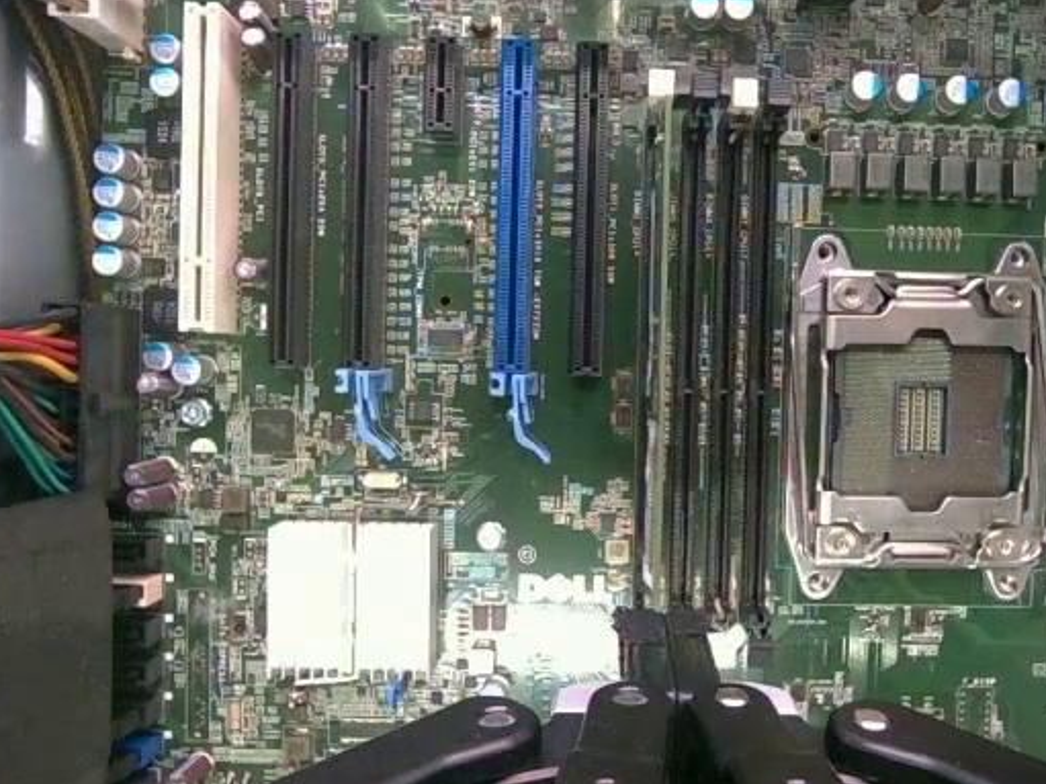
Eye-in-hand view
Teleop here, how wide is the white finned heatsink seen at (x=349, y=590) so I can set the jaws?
4.5cm.
